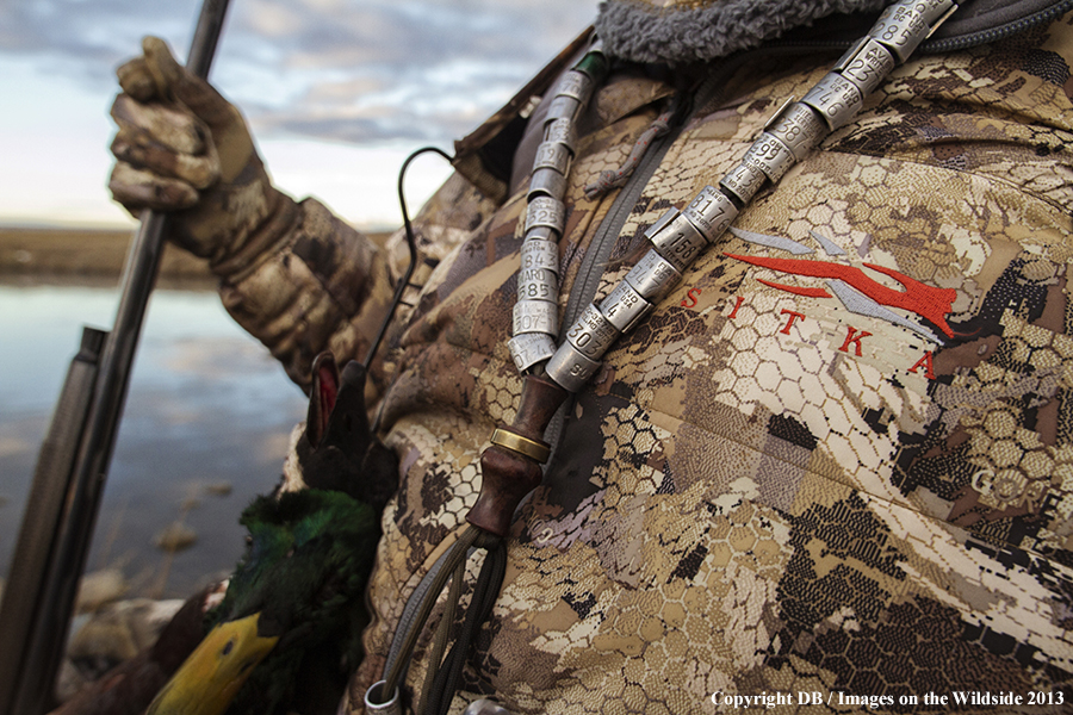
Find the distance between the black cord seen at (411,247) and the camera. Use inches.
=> 15.4 inches
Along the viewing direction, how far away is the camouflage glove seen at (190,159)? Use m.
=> 0.455 metres
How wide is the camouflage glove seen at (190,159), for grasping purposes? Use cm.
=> 10.1 centimetres
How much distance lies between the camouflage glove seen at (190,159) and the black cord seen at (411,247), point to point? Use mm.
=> 183 millimetres
